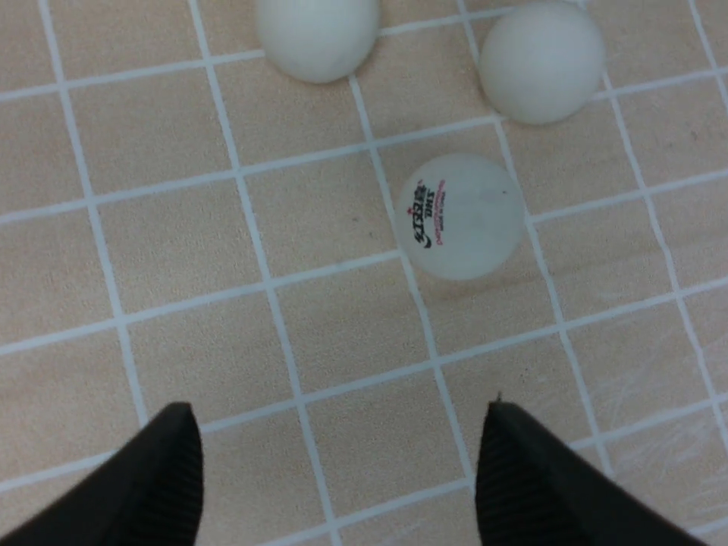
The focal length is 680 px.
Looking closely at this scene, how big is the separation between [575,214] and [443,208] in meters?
0.071

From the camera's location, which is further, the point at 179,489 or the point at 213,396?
the point at 213,396

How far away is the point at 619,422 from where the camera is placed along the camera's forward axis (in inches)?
9.31

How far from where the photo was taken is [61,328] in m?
0.201

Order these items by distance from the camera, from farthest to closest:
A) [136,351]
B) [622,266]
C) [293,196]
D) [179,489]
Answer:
[622,266] > [293,196] > [136,351] > [179,489]

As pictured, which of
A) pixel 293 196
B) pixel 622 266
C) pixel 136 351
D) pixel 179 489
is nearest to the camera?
pixel 179 489

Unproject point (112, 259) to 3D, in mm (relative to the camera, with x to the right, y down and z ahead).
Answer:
(-78, -4, 208)

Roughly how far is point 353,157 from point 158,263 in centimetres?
7.4

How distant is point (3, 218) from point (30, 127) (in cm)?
3.0

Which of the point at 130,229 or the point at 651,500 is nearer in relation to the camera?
the point at 130,229

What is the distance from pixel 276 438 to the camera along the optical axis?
8.24 inches

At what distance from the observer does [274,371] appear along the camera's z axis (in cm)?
21.3

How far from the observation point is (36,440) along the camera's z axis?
0.636ft

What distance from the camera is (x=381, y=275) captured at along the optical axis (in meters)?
0.227

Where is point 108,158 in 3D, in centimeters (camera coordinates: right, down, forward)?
(-8.1, -3.6, 21.4)

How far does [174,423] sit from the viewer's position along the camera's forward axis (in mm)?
102

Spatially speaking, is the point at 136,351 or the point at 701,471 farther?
the point at 701,471

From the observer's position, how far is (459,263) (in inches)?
8.05

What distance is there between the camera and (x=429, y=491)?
0.713 ft

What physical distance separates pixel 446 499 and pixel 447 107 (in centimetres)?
13.3

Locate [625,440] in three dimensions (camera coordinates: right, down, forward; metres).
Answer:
(0.088, 0.056, 0.236)

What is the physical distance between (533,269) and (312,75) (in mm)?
100
